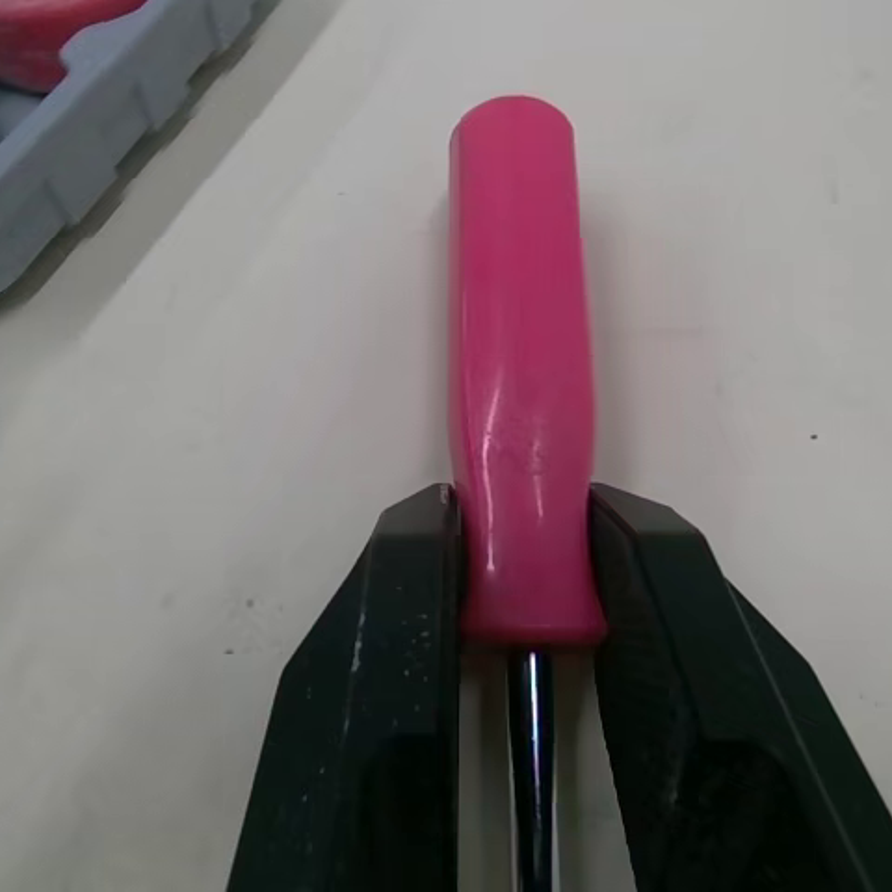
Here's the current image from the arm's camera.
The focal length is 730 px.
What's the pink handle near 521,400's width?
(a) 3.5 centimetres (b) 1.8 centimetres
(b) 1.8 centimetres
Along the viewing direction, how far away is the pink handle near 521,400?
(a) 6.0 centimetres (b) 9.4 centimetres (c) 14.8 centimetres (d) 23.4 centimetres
(b) 9.4 centimetres
